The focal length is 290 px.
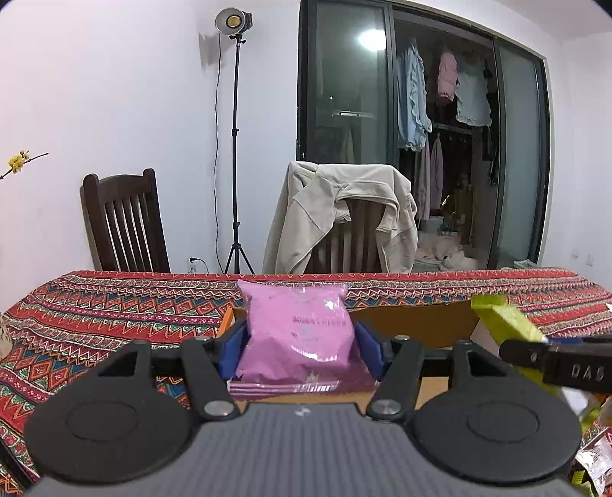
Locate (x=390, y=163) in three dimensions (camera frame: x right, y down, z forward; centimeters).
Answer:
(58.7, -61.5, 180.3)

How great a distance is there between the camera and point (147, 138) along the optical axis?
0.892 m

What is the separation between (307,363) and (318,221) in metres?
0.942

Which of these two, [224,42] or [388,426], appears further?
[224,42]

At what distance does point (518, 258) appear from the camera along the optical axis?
2.085 m

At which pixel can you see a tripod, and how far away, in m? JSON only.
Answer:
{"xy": [235, 153], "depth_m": 1.552}

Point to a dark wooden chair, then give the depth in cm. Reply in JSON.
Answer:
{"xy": [122, 221], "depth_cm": 74.5}

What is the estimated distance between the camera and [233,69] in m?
1.410

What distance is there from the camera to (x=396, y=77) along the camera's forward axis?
64.81 inches

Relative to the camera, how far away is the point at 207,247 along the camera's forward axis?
5.165 feet

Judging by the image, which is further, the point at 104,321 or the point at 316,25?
the point at 316,25

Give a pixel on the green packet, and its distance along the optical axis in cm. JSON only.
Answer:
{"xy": [505, 321], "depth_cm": 16.4}

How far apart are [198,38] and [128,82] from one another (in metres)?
0.846

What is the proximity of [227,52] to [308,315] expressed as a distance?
1.811 metres

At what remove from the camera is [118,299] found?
423mm

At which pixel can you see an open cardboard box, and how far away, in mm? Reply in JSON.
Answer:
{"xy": [417, 325], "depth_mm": 311}

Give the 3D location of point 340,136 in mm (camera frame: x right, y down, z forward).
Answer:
(254, -809, 1832)

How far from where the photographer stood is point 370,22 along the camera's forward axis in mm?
1511

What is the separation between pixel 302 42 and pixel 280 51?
19.0 centimetres

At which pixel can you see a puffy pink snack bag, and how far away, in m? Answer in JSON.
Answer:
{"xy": [297, 331], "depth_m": 0.130}

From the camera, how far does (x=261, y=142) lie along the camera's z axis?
1.611 m

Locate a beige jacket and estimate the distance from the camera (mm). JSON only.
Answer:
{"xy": [344, 213], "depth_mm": 1060}

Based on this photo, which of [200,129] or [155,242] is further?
[200,129]
